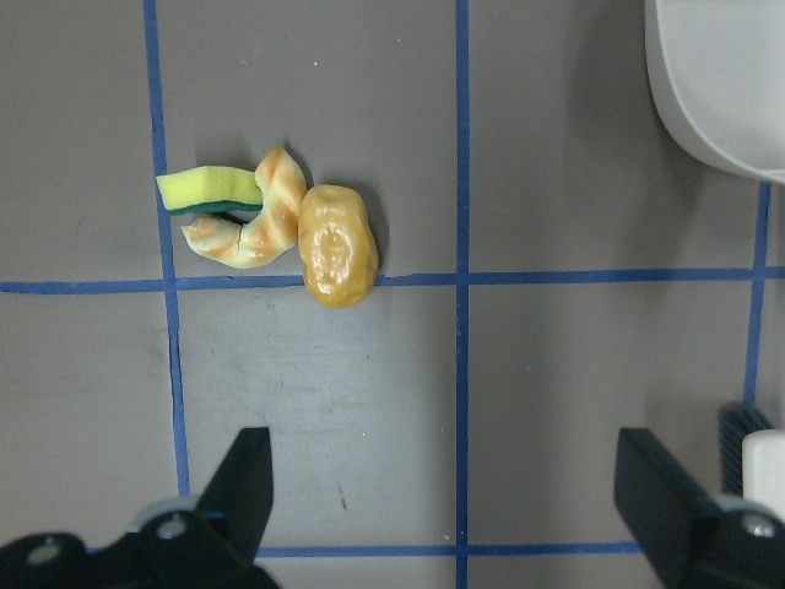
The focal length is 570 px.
the pastry at x=280, y=214 depth from viewpoint: 42.8cm
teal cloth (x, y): no teal cloth in view
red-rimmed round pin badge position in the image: not in frame
